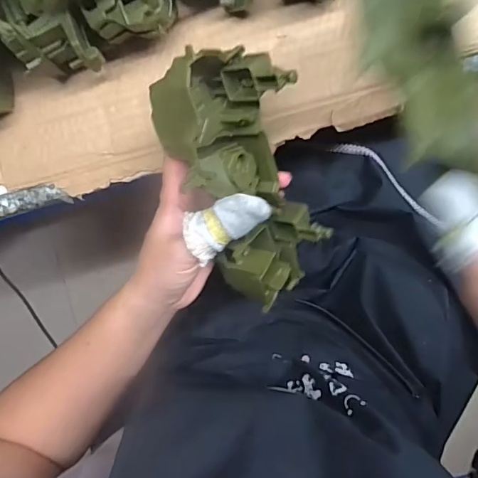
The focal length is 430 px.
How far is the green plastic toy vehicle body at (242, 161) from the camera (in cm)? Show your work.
Edges: (210, 49), (267, 310)
Real span ≈ 17.5 cm
Apparent span = √((267 - 210)² + (310 - 49)²) = 267 px
Depth = focal length × real span / apparent span = 430 × 17.5 / 267 = 28.2 cm
